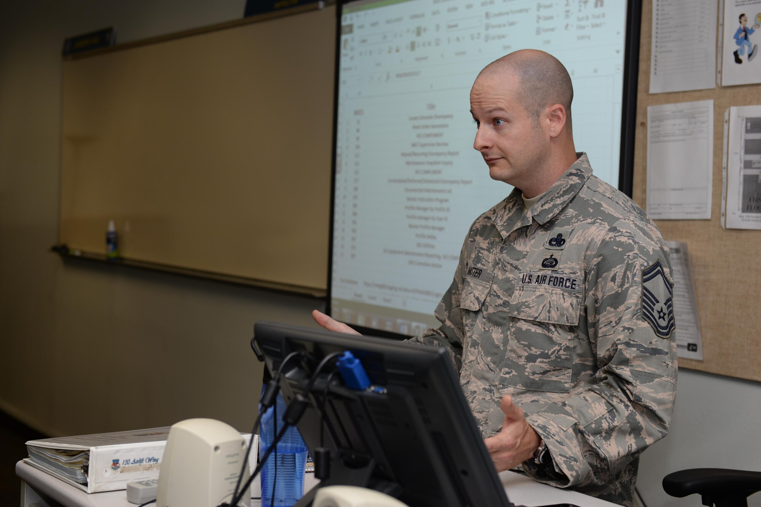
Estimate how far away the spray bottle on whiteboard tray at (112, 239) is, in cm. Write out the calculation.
Edge pixels: (111, 219), (112, 258)
Real span ≈ 14.9 cm
Span in the image = sqrt((112 - 111)^2 + (258 - 219)^2) = 39 px
Focal length ≈ 1750 px
Depth = focal length * real span / span in the image = 1750 * 14.9 / 39 = 668.6 cm
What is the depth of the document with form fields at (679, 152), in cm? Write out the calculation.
Edge pixels: (680, 102), (678, 219)
Real span ≈ 27.8 cm
Span in the image = sqrt((680 - 678)^2 + (219 - 102)^2) = 117 px
Depth = focal length * real span / span in the image = 1750 * 27.8 / 117 = 415.8 cm
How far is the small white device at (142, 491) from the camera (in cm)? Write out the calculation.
Edge pixels: (126, 491), (157, 491)
Real span ≈ 6.4 cm
Span in the image = 157 - 126 = 31 px
Depth = focal length * real span / span in the image = 1750 * 6.4 / 31 = 361.3 cm
